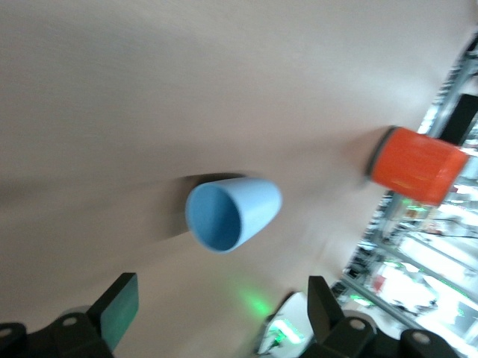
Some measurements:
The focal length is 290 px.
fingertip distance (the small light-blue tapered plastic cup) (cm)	18
